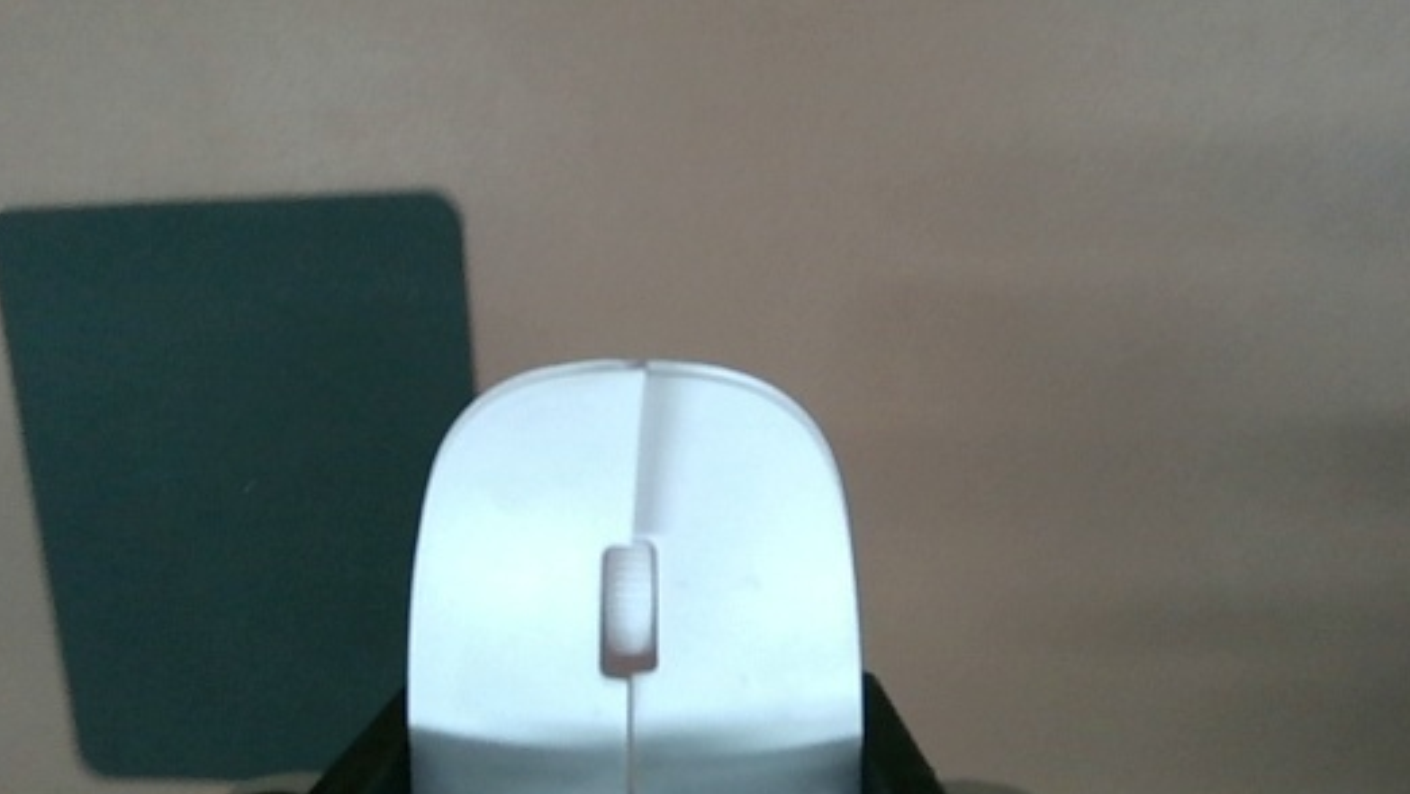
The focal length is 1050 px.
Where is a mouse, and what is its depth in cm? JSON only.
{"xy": [638, 687], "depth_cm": 12.7}
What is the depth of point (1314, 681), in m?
0.33
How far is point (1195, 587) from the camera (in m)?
0.33
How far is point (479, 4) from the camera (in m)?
0.31
